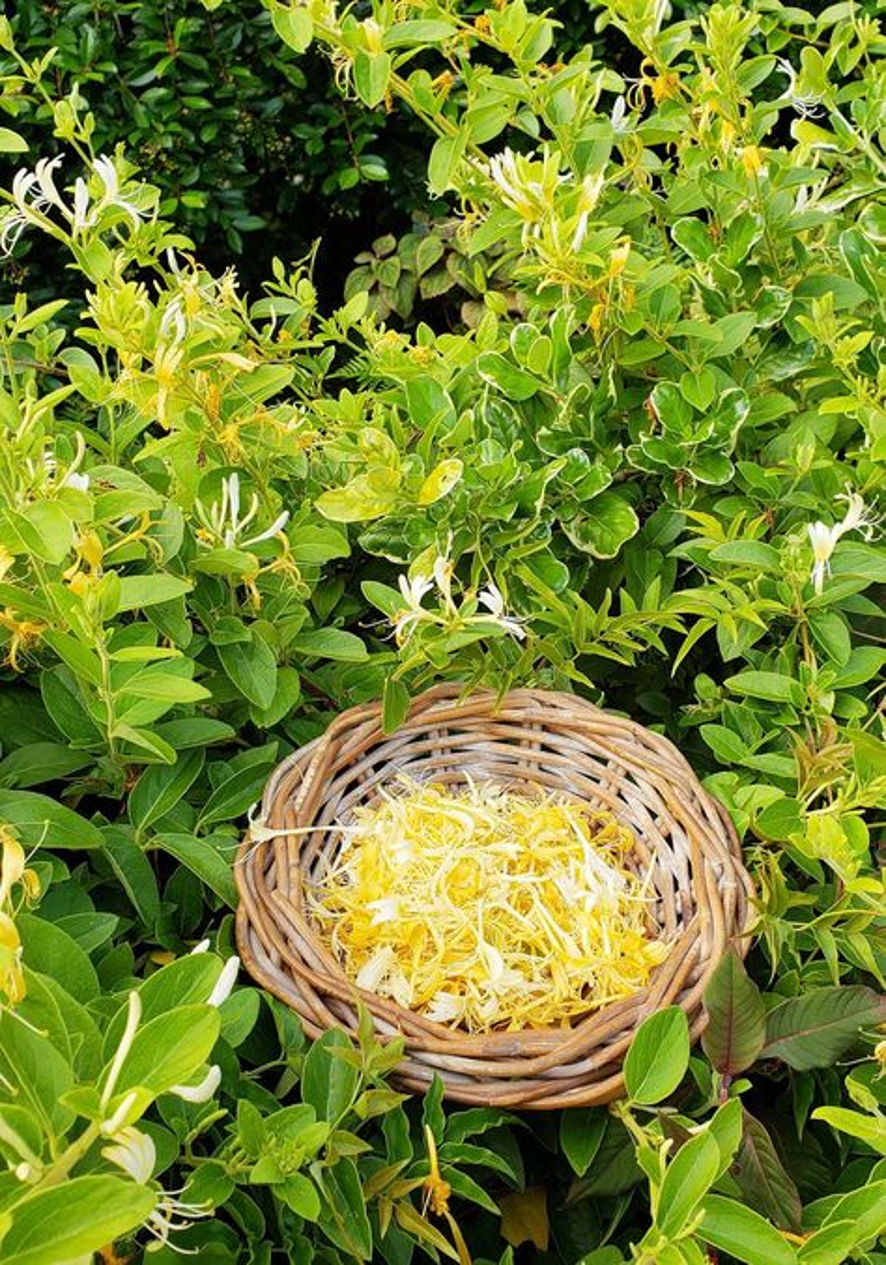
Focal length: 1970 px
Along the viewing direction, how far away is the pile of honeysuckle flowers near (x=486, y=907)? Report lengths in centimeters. Estimated at 99.6 centimeters.
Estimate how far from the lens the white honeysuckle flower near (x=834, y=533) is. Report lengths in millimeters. 1012 millimeters.
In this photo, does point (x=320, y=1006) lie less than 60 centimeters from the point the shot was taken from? no
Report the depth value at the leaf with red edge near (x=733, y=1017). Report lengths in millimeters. That's 904 millimeters.
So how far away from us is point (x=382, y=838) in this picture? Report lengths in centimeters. The depth is 101.8 centimeters.
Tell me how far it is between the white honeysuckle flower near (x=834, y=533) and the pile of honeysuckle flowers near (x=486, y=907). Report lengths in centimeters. approx 26.2 centimeters
